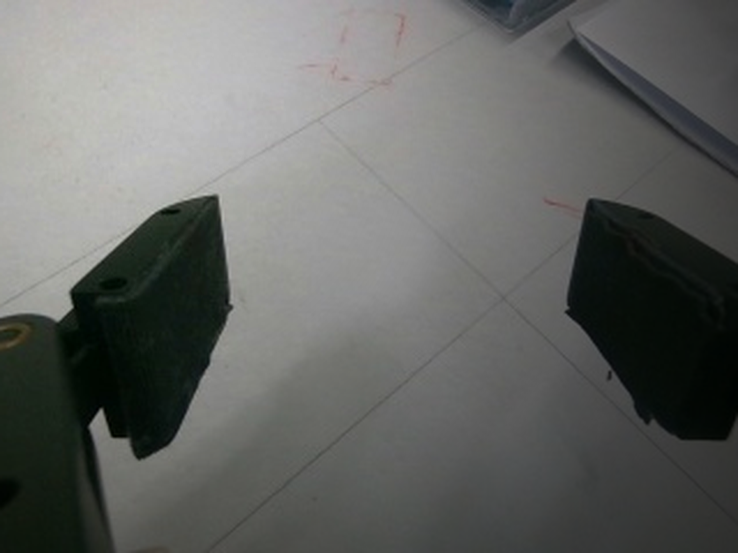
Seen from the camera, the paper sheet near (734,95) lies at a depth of 183 millimetres.
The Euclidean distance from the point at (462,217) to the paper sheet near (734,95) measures 115 millimetres.
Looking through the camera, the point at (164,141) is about 174 millimetres away.
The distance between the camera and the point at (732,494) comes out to 127 millimetres.
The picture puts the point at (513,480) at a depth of 127 millimetres.
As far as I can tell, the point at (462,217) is 164 millimetres from the camera.
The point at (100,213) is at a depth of 159 millimetres.
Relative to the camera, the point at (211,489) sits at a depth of 123 millimetres.
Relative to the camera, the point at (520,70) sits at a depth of 198 millimetres.
